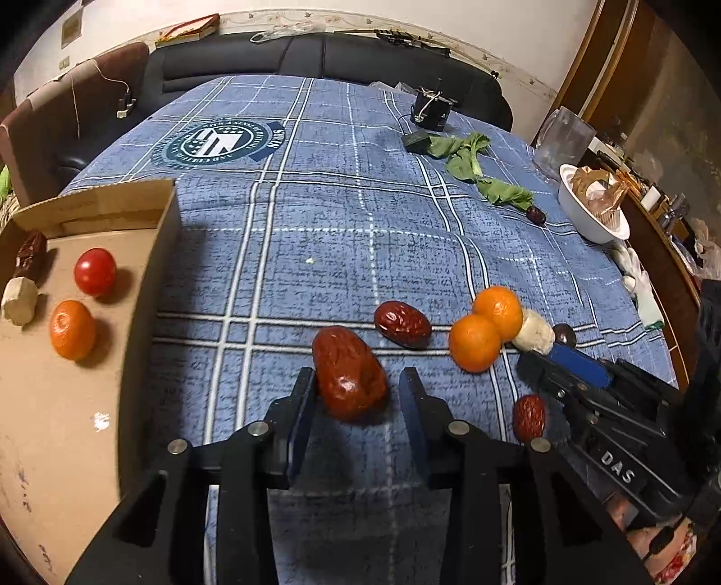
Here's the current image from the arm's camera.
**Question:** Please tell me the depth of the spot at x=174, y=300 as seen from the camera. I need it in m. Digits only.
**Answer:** 0.135

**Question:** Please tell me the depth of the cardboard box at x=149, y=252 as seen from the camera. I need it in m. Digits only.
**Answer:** 0.105

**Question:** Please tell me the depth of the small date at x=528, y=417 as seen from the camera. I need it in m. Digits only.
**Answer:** 0.125

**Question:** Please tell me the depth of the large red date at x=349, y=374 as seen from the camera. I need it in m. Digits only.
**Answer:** 0.111

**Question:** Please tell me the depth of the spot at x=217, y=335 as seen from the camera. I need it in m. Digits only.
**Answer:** 0.131

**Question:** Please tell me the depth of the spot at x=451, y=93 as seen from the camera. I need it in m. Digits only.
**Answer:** 0.905

